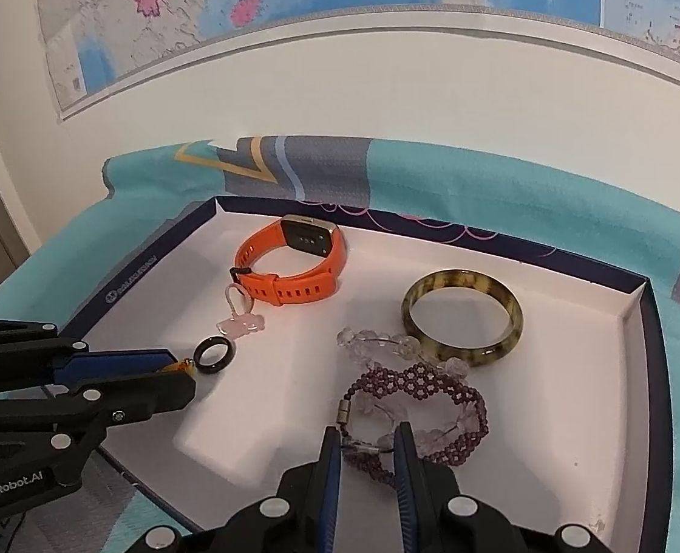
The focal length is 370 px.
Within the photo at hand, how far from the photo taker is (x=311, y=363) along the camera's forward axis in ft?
0.57

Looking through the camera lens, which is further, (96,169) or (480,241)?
(96,169)

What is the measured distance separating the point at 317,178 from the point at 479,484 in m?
0.27

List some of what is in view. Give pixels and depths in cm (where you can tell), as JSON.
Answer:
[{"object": "brown bangle", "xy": [462, 314]}, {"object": "pink charm", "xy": [240, 324], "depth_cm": 19.6}, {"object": "purple beaded bracelet", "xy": [422, 392]}, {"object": "small silver ring", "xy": [362, 444]}, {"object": "clear bead bracelet", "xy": [380, 344]}, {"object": "orange watch", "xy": [296, 265]}]

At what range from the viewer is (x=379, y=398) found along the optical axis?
0.472ft

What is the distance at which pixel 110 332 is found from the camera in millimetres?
201

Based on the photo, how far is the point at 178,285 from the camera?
237mm

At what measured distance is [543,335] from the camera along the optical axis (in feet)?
0.54

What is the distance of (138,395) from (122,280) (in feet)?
0.39

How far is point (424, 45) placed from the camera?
0.751 feet

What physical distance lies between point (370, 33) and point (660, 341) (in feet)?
0.89

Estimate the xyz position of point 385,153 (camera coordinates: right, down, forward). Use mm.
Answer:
(34, -97, 279)

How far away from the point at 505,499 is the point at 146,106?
52.3cm

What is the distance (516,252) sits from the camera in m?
0.19

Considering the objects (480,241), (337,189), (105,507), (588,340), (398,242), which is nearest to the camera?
(105,507)

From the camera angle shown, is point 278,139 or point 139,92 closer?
point 278,139

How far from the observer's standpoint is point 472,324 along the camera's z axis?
0.583 ft

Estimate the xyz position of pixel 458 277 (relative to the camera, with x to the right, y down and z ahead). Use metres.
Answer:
(0.065, -0.001, 0.198)
